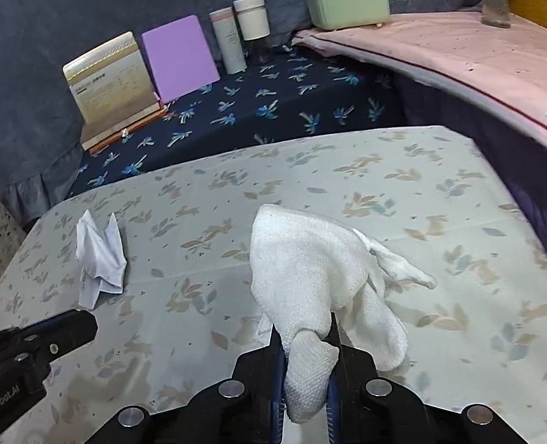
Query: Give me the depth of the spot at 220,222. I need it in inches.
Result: 12.1 in.
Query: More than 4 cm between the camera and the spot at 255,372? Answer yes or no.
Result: Yes.
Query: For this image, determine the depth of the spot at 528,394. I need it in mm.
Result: 122 mm.
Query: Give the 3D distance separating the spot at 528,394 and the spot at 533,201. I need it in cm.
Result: 47.7 cm.
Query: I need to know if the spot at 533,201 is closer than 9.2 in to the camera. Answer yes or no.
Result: No.
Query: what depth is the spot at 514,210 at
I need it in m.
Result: 0.228 m.
